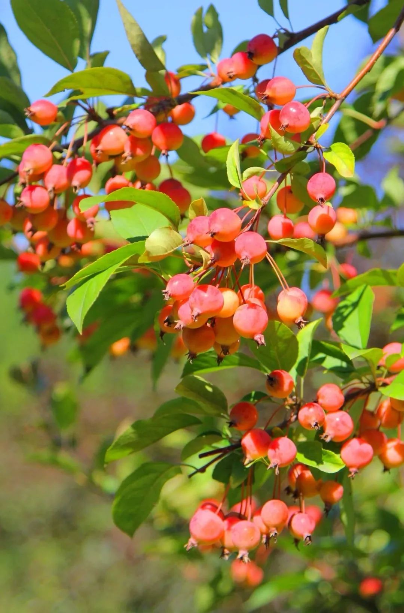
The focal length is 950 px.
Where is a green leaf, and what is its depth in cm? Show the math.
Pixel: (139, 198)
Opposite edges: (81, 201), (177, 207)
Size in the image = √((177 − 81)² + (207 − 201)²) = 96 px
True size ≈ 4.4 cm
Distance = focal length × true size ÷ size in the image = 950 × 4.4 ÷ 96 = 43.5 cm
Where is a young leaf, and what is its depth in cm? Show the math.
Pixel: (147, 434)
Opposite edges: (105, 453), (192, 416)
Size in the image = √((192 − 105)² + (453 − 416)²) = 95 px
True size ≈ 5.0 cm
Distance = focal length × true size ÷ size in the image = 950 × 5.0 ÷ 95 = 50.0 cm
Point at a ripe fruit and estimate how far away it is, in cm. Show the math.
Pixel: (251, 322)
Opposite edges: (243, 304), (260, 344)
Size in the image = √((260 − 243)² + (344 − 304)²) = 43 px
True size ≈ 1.9 cm
Distance = focal length × true size ÷ size in the image = 950 × 1.9 ÷ 43 = 42.0 cm
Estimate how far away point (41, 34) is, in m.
0.545
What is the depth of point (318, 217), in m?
0.436
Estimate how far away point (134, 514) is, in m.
0.518
